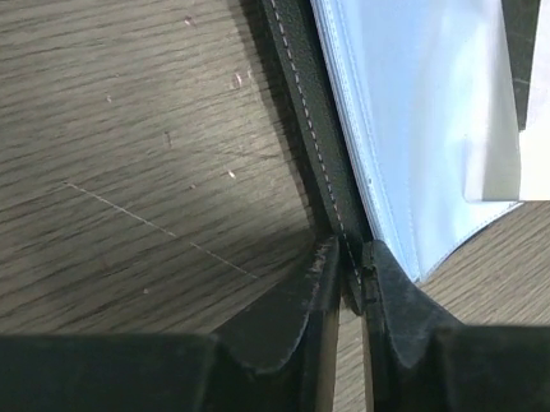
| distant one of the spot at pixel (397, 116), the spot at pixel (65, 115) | The spot at pixel (397, 116). |
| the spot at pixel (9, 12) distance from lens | 4 in. |
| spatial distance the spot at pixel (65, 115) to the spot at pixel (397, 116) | 3 in. |
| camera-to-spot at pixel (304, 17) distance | 5 in. |
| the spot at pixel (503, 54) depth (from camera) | 6 in. |
